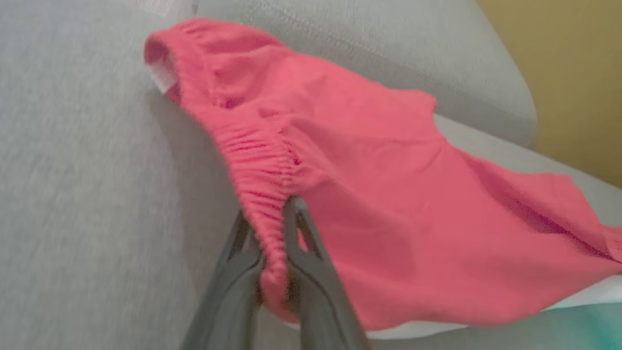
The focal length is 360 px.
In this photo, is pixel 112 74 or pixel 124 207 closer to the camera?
pixel 124 207

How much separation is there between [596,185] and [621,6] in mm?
348

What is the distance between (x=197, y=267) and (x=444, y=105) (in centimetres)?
47.8

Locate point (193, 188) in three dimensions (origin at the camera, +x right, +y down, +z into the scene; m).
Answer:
(-0.059, 0.007, 0.174)

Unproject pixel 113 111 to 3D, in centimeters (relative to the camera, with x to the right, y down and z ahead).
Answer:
(-10.6, -3.4, 17.9)

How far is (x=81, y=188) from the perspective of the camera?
147 millimetres

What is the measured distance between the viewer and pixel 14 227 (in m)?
0.126

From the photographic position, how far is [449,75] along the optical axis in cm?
52.7

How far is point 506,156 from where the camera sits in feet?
1.264

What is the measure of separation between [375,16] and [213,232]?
0.426 meters

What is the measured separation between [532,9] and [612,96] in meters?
0.277

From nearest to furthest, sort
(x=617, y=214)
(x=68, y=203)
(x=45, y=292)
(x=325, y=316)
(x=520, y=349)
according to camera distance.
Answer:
1. (x=325, y=316)
2. (x=45, y=292)
3. (x=68, y=203)
4. (x=520, y=349)
5. (x=617, y=214)

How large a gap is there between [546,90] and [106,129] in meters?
0.753

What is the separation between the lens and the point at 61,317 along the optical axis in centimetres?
11.7

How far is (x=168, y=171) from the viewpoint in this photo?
17.3cm

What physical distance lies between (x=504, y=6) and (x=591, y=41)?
25.3 centimetres

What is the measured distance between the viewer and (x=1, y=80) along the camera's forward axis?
160 millimetres

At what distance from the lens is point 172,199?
164 millimetres

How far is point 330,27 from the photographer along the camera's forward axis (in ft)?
1.464

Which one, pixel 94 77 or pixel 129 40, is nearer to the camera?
pixel 94 77

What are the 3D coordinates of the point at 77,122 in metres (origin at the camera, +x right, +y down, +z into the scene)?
(-0.117, -0.027, 0.166)

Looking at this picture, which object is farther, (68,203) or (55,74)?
(55,74)

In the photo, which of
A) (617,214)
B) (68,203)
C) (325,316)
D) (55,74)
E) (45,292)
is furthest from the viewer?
(617,214)
